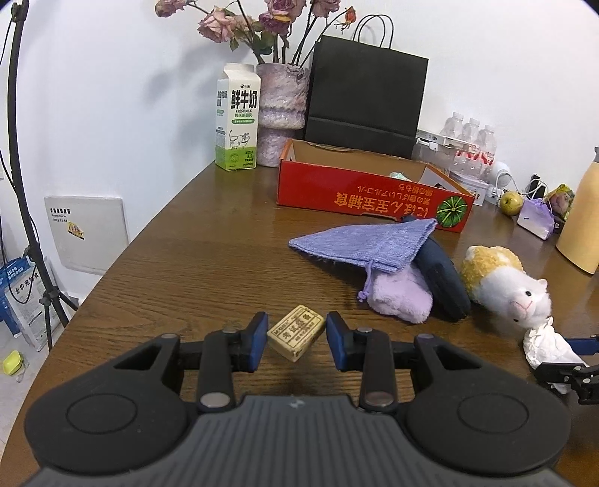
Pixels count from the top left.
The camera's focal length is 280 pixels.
- Suppose you set the pale purple fluffy cloth near (x=402, y=295) and the milk carton near (x=238, y=93) one over the other. Which one could fully conceal the other beneath it, the milk carton near (x=238, y=93) or the pale purple fluffy cloth near (x=402, y=295)?
= the milk carton
- Which would take more wrapping paper to cover completely, the pale purple fluffy cloth near (x=402, y=295) or the milk carton near (x=238, y=93)?
= the milk carton
